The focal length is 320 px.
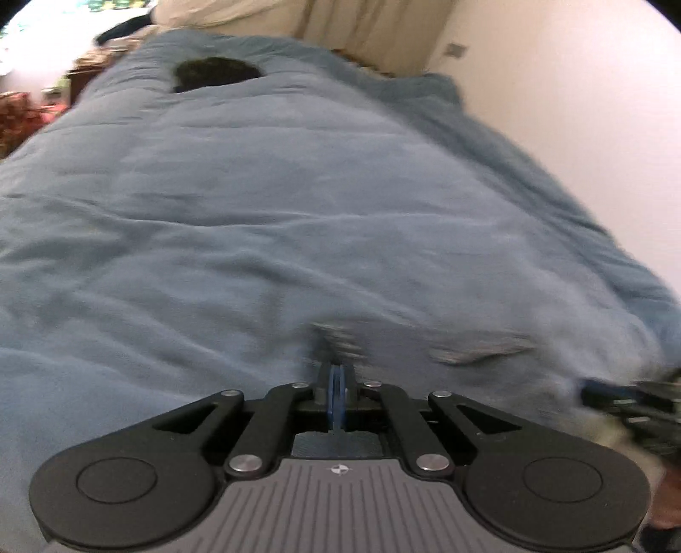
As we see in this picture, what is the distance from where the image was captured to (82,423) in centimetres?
11.7

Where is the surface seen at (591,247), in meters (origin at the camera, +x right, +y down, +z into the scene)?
(0.664, -0.135, 0.643)

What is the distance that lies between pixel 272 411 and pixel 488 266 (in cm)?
33.8

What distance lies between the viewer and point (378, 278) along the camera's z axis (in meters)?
0.305

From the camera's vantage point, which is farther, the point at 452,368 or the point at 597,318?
the point at 597,318

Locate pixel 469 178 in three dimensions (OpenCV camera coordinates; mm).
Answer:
(245, -229, 545)

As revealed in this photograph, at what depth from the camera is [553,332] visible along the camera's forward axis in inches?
12.38

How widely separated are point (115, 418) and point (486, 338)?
298 mm

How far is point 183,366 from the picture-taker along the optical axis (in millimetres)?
196

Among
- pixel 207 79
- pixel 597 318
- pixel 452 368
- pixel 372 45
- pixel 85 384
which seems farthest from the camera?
pixel 372 45

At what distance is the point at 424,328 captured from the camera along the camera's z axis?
271 millimetres

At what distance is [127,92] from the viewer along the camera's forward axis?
21.80 inches

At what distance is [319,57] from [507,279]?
144.0 cm

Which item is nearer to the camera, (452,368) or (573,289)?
(452,368)

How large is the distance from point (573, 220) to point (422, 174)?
2.040 ft

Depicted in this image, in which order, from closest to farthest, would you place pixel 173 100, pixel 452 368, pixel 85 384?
pixel 85 384, pixel 452 368, pixel 173 100

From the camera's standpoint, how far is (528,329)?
0.308 m

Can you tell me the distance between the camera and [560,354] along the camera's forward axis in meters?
0.303

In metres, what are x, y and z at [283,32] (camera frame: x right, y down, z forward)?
(-0.320, -1.451, 1.261)

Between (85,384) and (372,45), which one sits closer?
(85,384)

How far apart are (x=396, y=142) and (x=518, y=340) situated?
44.5cm

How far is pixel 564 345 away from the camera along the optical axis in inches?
12.22

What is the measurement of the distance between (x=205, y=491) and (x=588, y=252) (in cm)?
90.1
